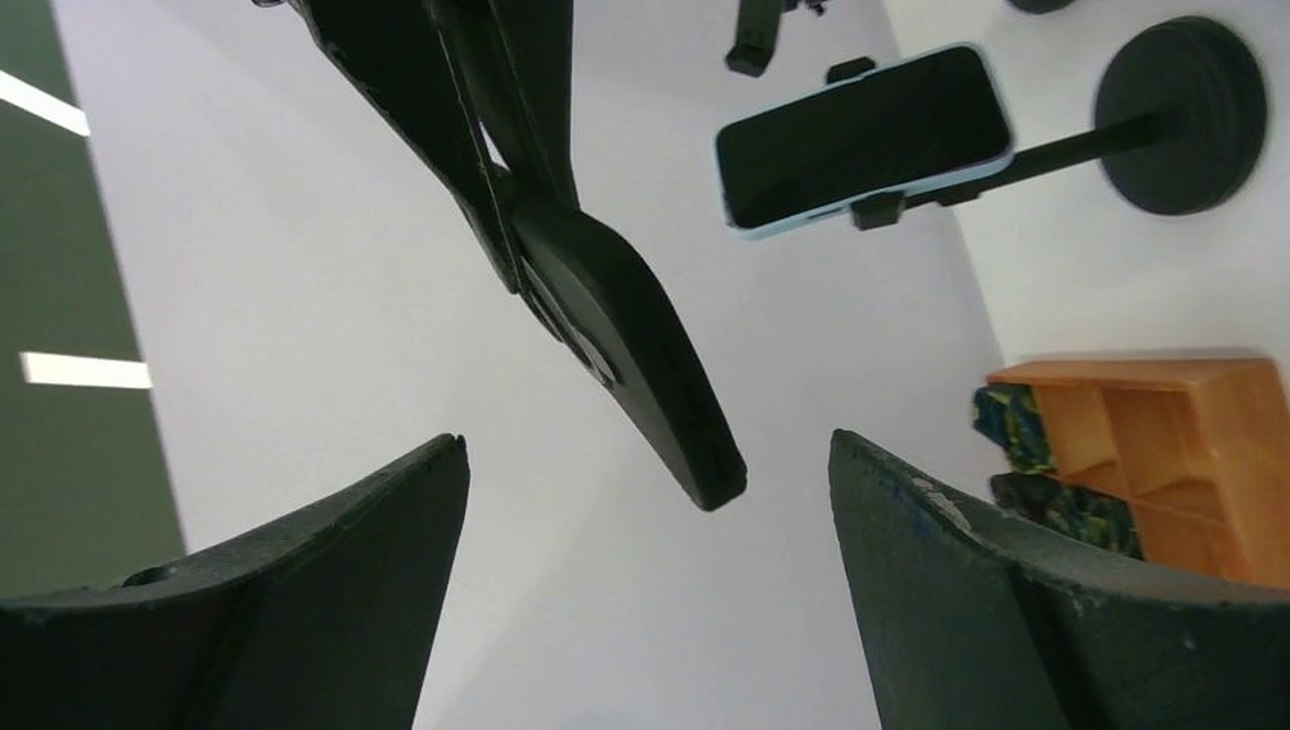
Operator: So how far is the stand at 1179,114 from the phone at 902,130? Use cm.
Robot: approximately 17.0 centimeters
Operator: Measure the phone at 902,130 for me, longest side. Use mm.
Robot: approximately 147 millimeters
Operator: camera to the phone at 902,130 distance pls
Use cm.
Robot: approximately 34.1 centimeters
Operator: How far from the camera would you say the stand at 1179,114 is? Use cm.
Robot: approximately 36.7 centimeters
